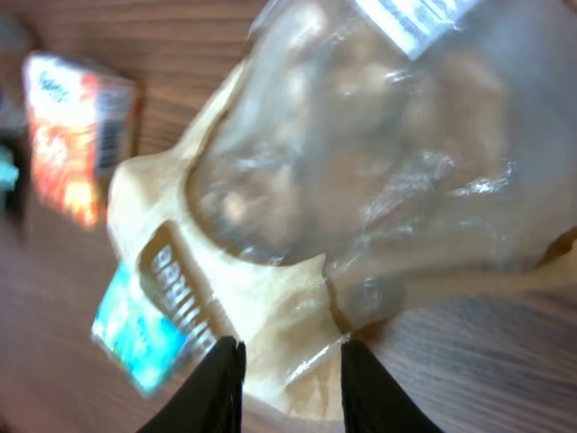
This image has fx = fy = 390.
What distance is point column 440, row 67 from the camera at (centimeters)?
12.6
What distance is point column 123, row 378 from the camera at (centimeters)?
27.3
What distance is point column 442, row 224 from the camera at (centimeters)?
13.8
What distance is point column 49, row 342 from the camera at (centimeters)?
31.3
